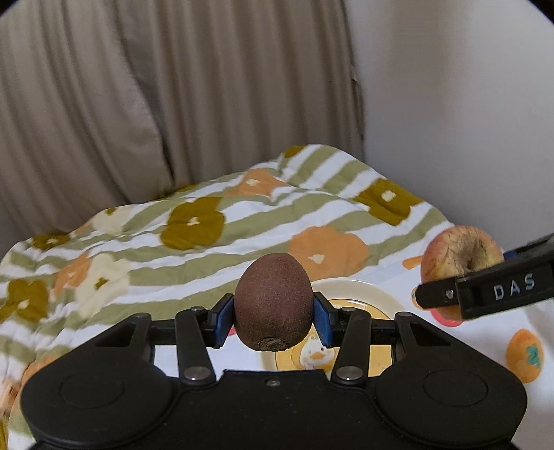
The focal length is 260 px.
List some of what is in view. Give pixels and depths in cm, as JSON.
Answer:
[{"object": "brown kiwi", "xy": [273, 297], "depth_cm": 13.1}, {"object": "cream plate", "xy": [377, 294], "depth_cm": 32.9}, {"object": "apple", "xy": [460, 249], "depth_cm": 14.1}]

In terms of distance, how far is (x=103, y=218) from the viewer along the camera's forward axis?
104.3cm

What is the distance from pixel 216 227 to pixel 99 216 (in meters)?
0.704

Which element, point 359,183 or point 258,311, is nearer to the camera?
point 258,311

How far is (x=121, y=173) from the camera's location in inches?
40.25

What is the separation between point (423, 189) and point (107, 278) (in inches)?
51.72

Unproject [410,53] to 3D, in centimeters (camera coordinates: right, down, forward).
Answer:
(54.8, -74.9, 71.6)

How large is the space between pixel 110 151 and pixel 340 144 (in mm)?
1195

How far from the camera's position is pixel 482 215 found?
72.1 cm

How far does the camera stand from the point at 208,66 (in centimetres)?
94.8

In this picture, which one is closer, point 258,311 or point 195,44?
point 258,311

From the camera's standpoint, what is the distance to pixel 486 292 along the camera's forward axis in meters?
0.085

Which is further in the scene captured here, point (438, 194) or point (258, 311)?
point (438, 194)

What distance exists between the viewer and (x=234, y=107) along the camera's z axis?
3.597 feet

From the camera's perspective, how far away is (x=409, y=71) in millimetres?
779

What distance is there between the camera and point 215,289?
0.666 meters

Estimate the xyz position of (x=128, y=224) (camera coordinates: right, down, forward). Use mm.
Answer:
(-624, -72, 993)

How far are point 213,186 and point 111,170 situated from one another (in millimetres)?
508
